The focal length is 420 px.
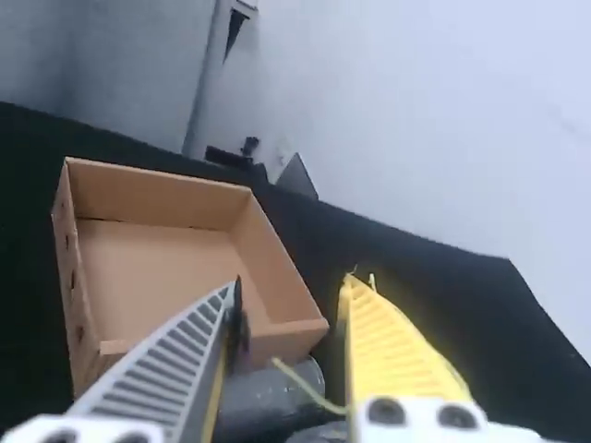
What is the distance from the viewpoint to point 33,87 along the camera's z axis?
0.492 meters

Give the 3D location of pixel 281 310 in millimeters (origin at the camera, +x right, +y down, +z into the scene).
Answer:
(-3, 79, 352)

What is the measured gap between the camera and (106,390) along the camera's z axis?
0.080 meters

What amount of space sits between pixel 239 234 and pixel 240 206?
1.08 inches

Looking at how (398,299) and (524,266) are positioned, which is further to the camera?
(524,266)

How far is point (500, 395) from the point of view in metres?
0.434

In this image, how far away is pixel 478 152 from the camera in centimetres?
84.1

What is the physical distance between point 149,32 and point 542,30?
27.66 inches

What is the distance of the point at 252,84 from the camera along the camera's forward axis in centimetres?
160.2

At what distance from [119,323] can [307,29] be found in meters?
1.357

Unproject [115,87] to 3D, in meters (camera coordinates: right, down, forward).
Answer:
(-0.217, -0.166, 0.541)

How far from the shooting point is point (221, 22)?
572mm

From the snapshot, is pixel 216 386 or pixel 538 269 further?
pixel 538 269

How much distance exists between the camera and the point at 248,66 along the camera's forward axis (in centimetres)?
158.7

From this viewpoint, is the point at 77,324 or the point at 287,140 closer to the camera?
the point at 77,324

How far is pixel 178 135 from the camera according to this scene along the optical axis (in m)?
0.619

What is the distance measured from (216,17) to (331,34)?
34.68 inches

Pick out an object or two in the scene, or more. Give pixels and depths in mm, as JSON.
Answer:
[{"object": "empty box", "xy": [277, 248], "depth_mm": 373}]
